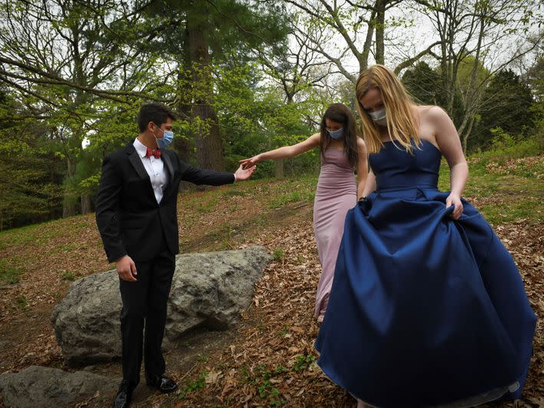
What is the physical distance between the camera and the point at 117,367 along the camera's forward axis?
4.35 metres

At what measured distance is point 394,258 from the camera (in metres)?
2.03

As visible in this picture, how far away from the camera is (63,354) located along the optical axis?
4542 millimetres

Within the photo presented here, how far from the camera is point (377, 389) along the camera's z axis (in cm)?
199

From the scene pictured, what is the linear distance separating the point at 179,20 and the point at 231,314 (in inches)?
470

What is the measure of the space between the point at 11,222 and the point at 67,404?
3353 centimetres

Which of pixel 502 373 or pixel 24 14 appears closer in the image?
pixel 502 373

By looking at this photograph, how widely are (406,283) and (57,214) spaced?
3719cm

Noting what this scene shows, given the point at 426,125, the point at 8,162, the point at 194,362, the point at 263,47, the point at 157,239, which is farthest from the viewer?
the point at 8,162

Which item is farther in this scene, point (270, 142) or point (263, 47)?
point (270, 142)

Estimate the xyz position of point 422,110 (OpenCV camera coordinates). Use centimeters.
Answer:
(113, -70, 250)

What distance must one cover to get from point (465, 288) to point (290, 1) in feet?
44.0

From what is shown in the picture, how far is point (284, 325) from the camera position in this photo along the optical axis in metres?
4.20

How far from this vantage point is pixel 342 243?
244 cm

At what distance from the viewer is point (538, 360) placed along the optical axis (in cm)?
278

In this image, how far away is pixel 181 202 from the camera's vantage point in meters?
14.9

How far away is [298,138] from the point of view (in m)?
12.8

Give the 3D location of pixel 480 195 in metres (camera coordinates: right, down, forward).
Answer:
(5.67, -0.23, 9.13)

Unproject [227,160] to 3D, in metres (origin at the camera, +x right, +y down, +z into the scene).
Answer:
(-3.00, -2.95, 22.56)

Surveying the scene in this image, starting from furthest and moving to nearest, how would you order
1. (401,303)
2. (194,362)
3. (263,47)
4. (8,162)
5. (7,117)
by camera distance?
1. (8,162)
2. (263,47)
3. (7,117)
4. (194,362)
5. (401,303)

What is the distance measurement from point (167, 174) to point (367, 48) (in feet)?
37.7

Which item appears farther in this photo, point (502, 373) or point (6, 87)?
point (6, 87)

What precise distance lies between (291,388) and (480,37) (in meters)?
15.4
